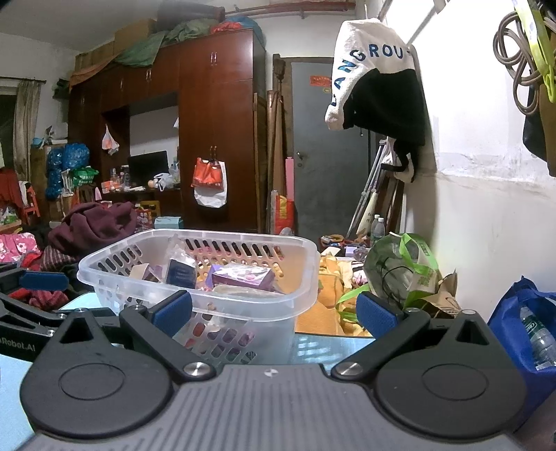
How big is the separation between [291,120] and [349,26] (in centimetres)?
159.0

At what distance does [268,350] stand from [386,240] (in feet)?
2.031

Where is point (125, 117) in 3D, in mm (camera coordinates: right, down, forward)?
(-1994, -1521, 2802)

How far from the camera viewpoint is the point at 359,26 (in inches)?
35.54

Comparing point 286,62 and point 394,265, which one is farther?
point 286,62

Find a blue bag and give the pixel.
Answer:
(521, 326)

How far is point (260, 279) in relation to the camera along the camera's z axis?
29.4 centimetres

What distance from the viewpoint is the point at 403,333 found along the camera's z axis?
0.230 feet

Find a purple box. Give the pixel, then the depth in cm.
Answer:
[243,278], 29.4 cm

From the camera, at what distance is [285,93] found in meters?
2.509

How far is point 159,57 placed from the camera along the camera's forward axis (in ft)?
7.042

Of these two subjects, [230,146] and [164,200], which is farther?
[164,200]

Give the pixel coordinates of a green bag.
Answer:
(400, 267)

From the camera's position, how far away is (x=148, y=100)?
2385mm

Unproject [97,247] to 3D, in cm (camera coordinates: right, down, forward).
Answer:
(-68.6, 6.0, 83.2)

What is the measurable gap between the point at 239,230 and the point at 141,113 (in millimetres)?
2100

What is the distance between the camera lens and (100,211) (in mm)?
924

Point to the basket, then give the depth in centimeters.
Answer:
(306,278), 25.6 centimeters

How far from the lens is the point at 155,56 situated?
7.009ft

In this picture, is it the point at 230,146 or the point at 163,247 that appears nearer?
the point at 163,247

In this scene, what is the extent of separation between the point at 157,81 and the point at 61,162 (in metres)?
1.563
